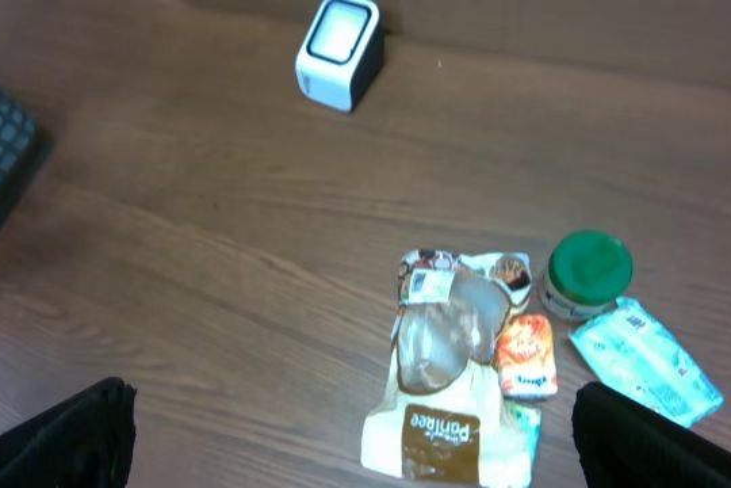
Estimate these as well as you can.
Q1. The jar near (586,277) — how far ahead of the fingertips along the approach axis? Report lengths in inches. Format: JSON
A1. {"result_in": 10.2}

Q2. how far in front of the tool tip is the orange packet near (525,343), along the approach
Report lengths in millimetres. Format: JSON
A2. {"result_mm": 270}

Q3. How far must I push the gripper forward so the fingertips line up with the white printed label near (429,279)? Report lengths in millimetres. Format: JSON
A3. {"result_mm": 327}

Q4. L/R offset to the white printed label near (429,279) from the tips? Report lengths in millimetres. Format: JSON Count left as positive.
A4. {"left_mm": -65}

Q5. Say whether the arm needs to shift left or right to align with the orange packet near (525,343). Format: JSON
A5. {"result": "right"}

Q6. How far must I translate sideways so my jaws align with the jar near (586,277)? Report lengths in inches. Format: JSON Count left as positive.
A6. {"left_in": -7.5}

